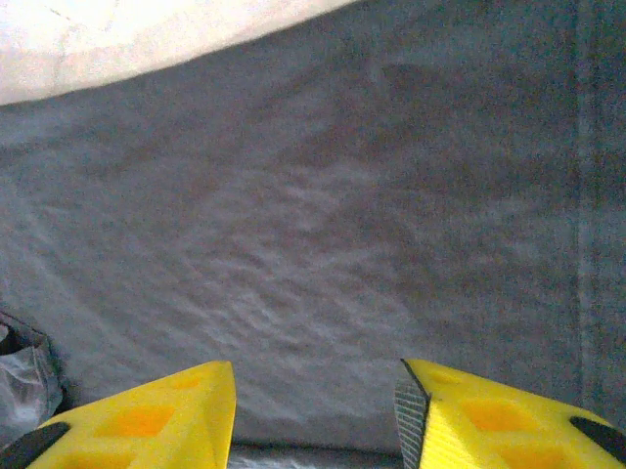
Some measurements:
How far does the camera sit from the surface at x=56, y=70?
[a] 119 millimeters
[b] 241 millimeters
[b] 241 millimeters
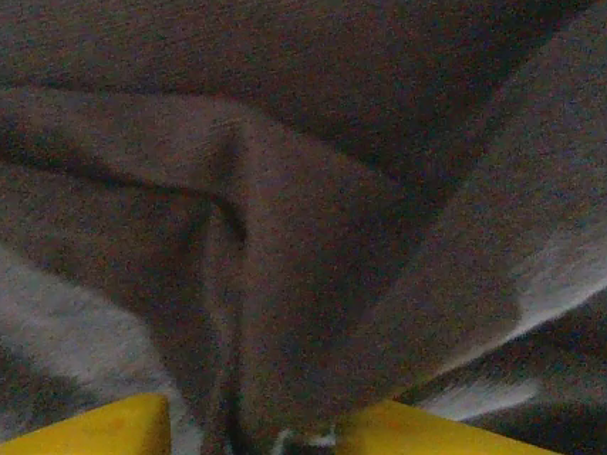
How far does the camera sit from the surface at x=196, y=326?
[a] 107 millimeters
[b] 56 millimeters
[a] 107 millimeters
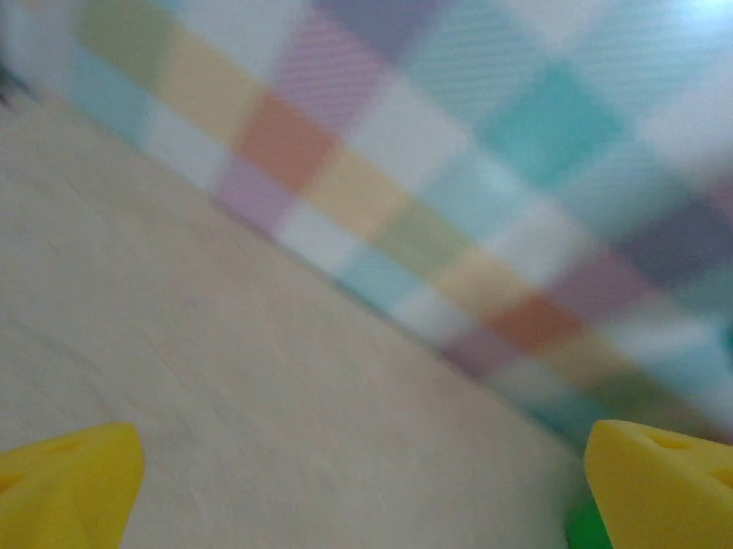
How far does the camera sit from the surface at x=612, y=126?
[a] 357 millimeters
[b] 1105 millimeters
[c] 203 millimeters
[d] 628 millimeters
[a] 357 millimeters
